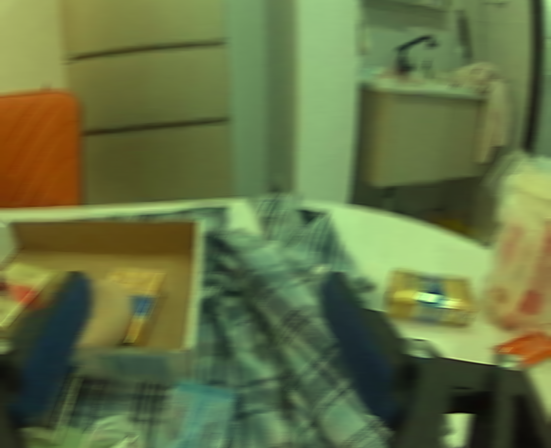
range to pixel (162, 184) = 112 centimeters
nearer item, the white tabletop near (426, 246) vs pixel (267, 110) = the white tabletop near (426, 246)
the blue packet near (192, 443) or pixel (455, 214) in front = the blue packet near (192, 443)
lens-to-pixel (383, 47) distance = 161 centimeters
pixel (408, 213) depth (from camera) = 208 centimeters
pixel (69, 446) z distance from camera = 17 centimeters
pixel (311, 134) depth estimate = 126 centimeters
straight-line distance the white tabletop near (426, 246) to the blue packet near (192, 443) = 36 centimeters
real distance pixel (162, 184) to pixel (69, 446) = 103 centimeters
